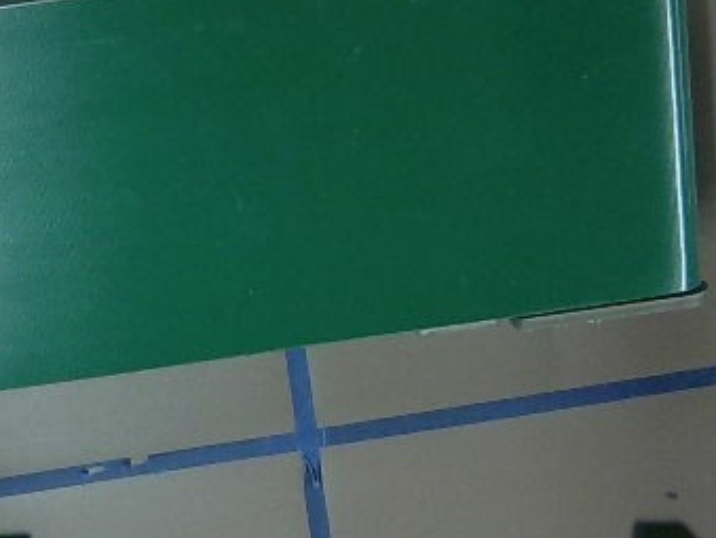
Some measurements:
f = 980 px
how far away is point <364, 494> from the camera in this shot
approx. 50.1 cm
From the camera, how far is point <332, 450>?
approx. 49.3 cm
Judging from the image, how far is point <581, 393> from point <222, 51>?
approx. 25.4 cm
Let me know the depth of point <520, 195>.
approx. 39.3 cm
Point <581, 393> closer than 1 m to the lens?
yes
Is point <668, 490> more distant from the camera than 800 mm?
no
